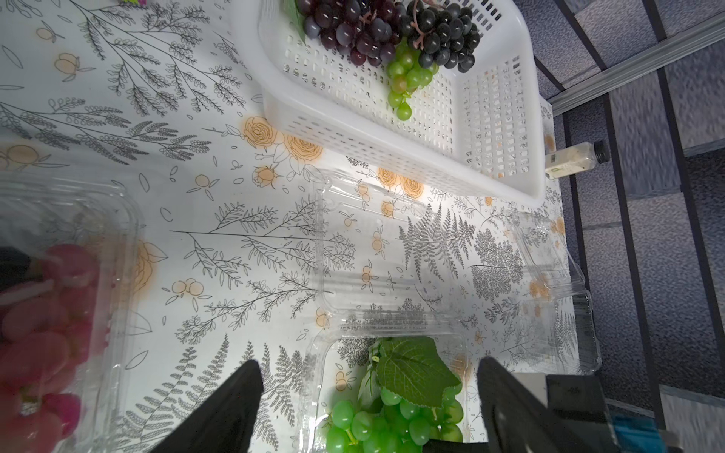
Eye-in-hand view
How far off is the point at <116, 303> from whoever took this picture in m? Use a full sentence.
Along the camera's viewing axis, the point at <116, 303> is 0.164 m out.
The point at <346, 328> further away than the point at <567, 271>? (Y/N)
N
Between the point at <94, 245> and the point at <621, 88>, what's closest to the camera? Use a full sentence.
For the point at <94, 245> versus the point at <621, 88>, closer to the camera is the point at <94, 245>.
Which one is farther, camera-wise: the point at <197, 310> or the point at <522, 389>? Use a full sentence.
Between the point at <197, 310> and the point at <522, 389>, the more distant from the lens is the point at <197, 310>.
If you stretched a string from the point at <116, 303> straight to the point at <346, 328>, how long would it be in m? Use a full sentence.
distance from the point at <116, 303> to the point at <346, 328> is roughly 0.173 m
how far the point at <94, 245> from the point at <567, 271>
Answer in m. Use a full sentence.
The direct distance between the point at <94, 245> and the point at <567, 271> works out to 0.749 m.
